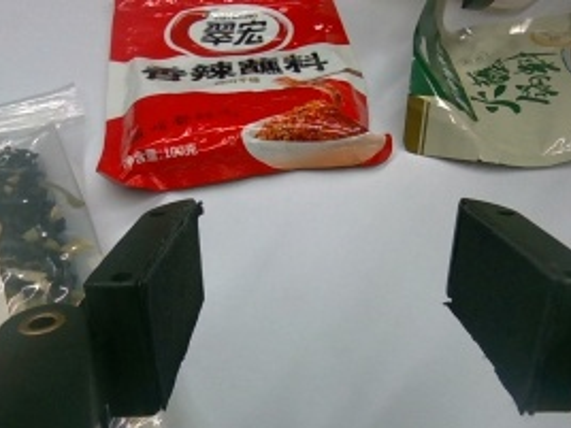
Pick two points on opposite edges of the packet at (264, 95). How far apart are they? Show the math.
True size: about 15.3 cm
Opposite edges: (107, 95), (365, 95)
Apparent size = 365 - 107 = 258 px
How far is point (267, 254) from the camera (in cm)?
21.0
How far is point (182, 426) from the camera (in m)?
0.166
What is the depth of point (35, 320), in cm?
7.5
